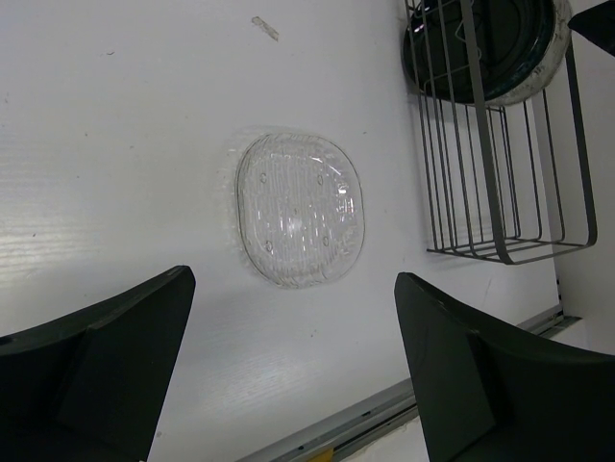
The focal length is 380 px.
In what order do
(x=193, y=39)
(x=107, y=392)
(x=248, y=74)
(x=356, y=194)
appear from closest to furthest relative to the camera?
(x=107, y=392) < (x=193, y=39) < (x=248, y=74) < (x=356, y=194)

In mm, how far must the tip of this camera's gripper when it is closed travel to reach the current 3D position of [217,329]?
185

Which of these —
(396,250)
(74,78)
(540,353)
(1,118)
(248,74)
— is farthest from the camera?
(396,250)

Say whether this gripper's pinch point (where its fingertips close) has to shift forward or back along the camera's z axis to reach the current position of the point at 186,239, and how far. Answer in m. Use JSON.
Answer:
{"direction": "forward", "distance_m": 0.153}

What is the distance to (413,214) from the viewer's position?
46.3 centimetres

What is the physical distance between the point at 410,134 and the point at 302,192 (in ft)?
0.623

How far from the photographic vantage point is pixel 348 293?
1.289 feet

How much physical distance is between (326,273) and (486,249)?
262mm

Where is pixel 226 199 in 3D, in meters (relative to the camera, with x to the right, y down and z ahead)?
(-0.070, -0.030, 0.324)

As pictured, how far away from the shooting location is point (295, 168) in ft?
1.208

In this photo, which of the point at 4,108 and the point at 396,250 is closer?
the point at 4,108

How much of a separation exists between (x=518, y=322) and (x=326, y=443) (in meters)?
0.390

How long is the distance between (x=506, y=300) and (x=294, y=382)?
0.388m

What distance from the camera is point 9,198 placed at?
23.9 centimetres

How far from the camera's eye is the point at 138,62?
29.2 centimetres

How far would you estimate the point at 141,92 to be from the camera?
292 millimetres

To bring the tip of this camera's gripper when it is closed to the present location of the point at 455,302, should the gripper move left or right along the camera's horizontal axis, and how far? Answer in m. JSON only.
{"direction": "right", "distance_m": 0.049}

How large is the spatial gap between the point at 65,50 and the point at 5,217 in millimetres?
124

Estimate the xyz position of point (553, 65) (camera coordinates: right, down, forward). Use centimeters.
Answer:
(28.5, -19.5, 43.2)

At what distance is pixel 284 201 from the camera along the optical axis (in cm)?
35.8

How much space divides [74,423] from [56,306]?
209 millimetres

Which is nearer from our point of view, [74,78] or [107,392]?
[107,392]

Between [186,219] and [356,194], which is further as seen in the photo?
[356,194]

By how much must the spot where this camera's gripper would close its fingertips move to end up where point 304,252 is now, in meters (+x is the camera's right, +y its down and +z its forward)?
(0.003, 0.001, 0.215)

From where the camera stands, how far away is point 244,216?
33.3 centimetres

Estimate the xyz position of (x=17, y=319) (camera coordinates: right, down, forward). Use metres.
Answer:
(-0.183, 0.053, 0.236)

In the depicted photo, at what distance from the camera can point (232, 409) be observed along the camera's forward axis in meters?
0.311
